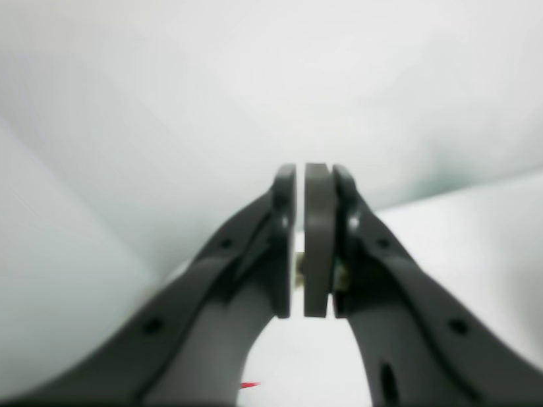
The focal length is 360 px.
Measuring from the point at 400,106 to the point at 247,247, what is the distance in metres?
0.486

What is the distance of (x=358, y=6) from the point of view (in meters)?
0.426

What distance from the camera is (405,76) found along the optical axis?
0.476 meters

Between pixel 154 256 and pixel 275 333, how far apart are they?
1.399ft

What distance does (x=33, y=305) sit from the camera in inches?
23.32

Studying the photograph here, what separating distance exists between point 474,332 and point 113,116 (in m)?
0.613

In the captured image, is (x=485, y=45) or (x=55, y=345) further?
(x=55, y=345)

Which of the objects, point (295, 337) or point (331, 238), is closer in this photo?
point (331, 238)

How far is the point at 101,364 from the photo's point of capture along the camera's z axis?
0.058 metres

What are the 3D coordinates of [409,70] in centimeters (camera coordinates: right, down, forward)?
(18.8, -18.0, 47.0)

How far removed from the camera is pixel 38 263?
0.621 meters

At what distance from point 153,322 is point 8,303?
62.6 centimetres

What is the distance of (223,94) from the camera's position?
0.533 m

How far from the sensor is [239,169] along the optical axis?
615 mm

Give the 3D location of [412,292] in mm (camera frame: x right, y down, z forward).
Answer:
(28, 18, 68)

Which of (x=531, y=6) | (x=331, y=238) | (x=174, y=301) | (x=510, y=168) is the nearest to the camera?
(x=174, y=301)

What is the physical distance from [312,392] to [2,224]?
0.527 meters

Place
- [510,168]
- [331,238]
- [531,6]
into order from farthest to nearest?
[510,168], [531,6], [331,238]

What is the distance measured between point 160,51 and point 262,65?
14.0 cm

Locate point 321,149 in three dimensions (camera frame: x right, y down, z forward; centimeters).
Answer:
(8.1, -8.7, 56.9)

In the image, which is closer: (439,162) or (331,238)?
(331,238)

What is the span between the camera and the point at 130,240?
0.760 meters

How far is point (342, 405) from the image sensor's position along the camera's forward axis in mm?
339
